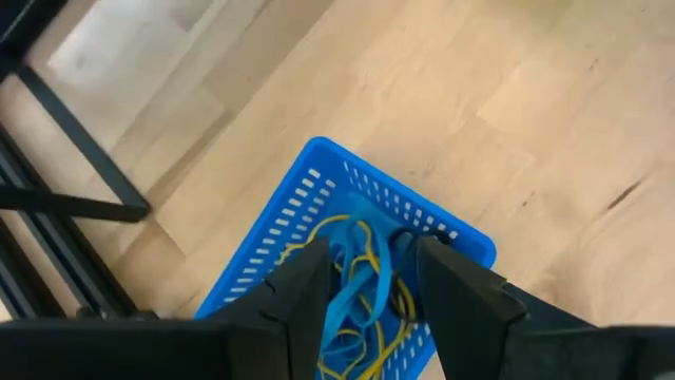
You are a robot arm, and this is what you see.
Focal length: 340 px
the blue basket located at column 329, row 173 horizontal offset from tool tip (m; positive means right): -0.017
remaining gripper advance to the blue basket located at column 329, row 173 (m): 0.110
